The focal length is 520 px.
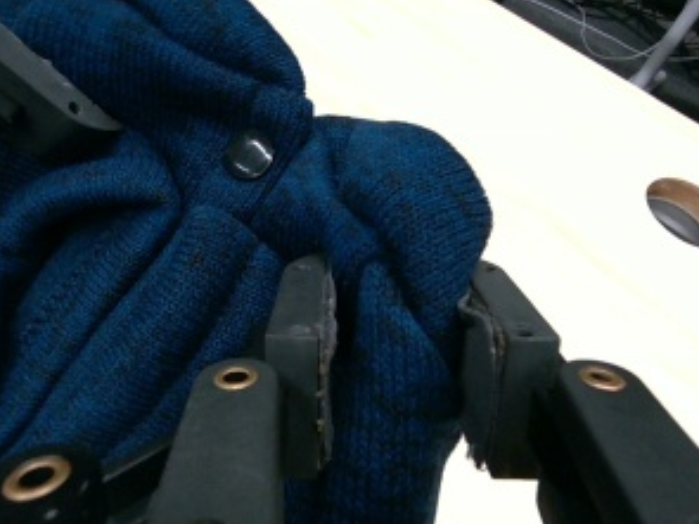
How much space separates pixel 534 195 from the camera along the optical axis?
0.271 meters

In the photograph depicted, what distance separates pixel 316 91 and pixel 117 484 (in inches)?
10.10

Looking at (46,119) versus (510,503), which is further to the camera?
(510,503)

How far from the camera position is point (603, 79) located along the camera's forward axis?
34.6 cm

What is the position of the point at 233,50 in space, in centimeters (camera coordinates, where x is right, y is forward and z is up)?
(-2.3, 10.0, 4.1)

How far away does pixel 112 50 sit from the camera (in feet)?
0.317

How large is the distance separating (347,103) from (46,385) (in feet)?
0.746

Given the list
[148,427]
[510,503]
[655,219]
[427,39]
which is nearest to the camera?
[148,427]

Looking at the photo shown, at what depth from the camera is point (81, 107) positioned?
3.74 inches

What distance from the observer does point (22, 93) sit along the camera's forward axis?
89 millimetres

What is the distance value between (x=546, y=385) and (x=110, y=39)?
0.097 meters

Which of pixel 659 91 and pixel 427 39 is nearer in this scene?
pixel 427 39

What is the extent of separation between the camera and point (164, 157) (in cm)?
11.0

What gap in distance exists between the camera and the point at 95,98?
0.337 ft

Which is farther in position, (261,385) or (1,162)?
(1,162)

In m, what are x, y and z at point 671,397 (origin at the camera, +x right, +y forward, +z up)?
(0.135, 0.215, -0.057)

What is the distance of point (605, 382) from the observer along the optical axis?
0.070 m

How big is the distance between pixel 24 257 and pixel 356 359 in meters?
0.074

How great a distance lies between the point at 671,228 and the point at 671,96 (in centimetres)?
159.6

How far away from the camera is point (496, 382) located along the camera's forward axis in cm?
7.7

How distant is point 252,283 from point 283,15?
277 millimetres

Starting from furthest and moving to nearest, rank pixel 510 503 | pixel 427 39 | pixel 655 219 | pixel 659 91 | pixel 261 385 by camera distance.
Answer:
pixel 659 91, pixel 427 39, pixel 655 219, pixel 510 503, pixel 261 385

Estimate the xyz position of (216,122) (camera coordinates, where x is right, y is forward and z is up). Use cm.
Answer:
(-2.7, 10.5, 2.9)
